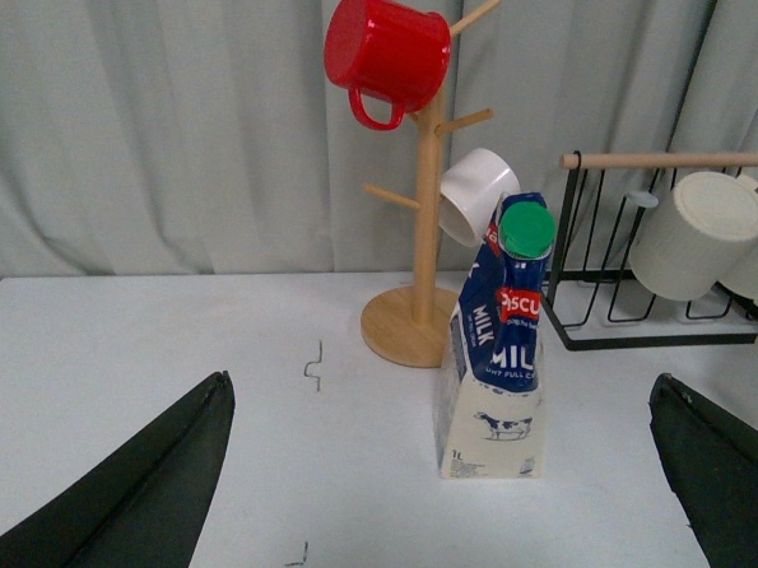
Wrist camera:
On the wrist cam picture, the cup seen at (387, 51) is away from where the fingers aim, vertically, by 2.7 cm up.
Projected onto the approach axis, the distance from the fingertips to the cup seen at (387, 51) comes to 28.7 cm.
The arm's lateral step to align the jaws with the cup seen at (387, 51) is 0.8 cm to the left.
